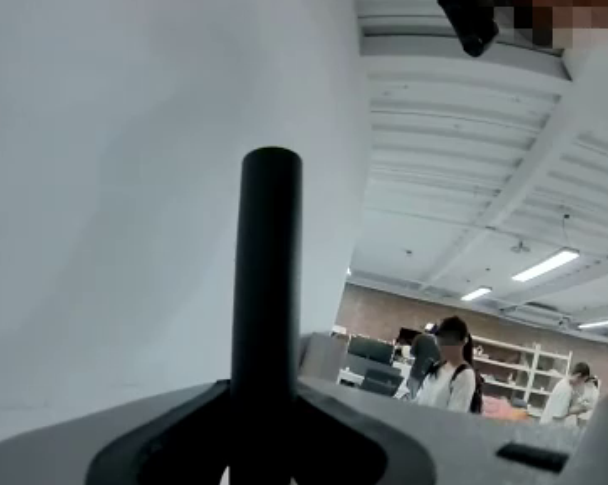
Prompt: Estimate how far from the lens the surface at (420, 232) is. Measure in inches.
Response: 137.0 in

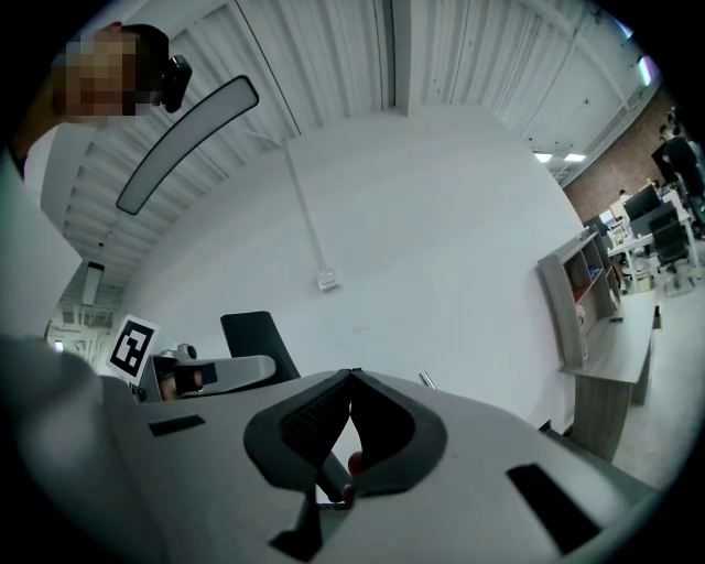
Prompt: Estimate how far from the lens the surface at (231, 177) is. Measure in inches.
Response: 45.2 in

